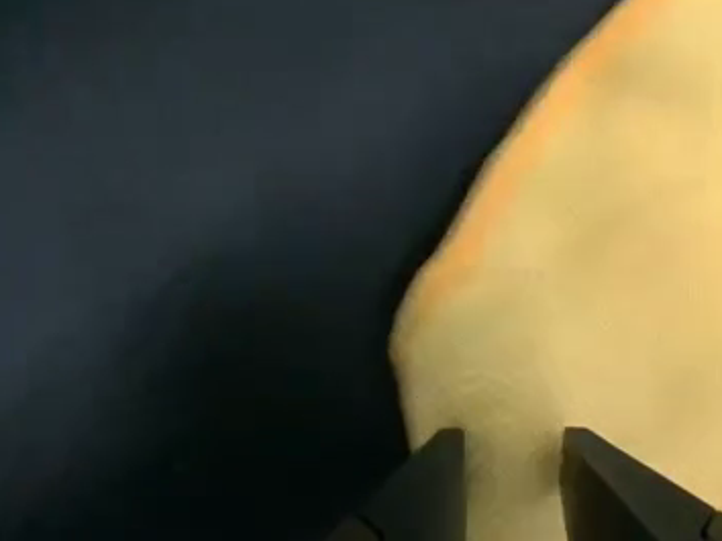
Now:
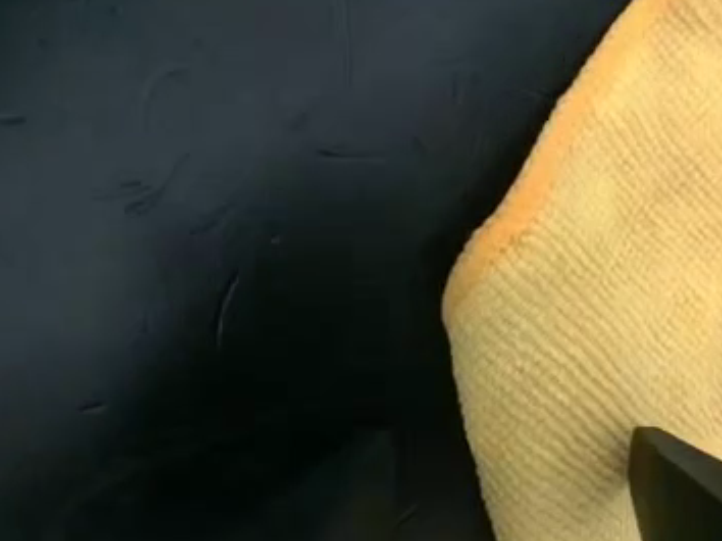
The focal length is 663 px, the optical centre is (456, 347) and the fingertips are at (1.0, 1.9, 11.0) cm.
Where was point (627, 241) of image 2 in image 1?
[563, 274]
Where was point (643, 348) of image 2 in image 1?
[576, 362]
